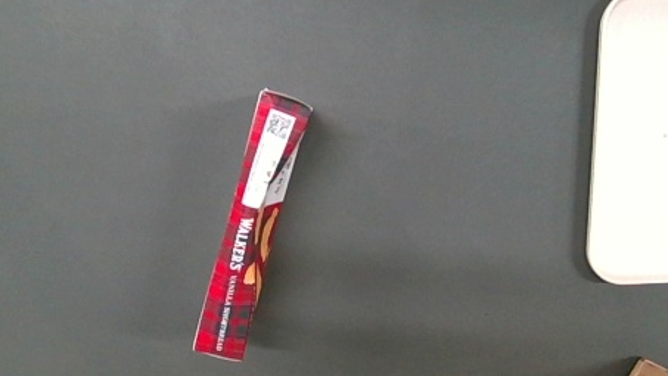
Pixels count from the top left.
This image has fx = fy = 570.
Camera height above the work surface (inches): 20.6
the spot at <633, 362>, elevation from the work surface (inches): 0.0
